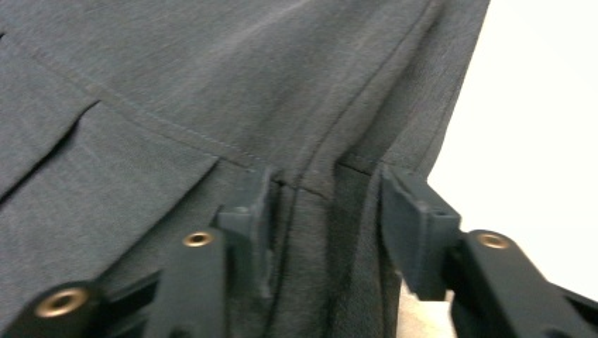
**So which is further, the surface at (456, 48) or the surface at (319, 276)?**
the surface at (456, 48)

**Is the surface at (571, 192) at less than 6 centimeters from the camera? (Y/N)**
N

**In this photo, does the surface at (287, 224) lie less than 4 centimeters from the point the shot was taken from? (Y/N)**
N

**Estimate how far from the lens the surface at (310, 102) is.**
13.1 centimeters

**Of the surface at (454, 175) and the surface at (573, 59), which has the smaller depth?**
the surface at (454, 175)

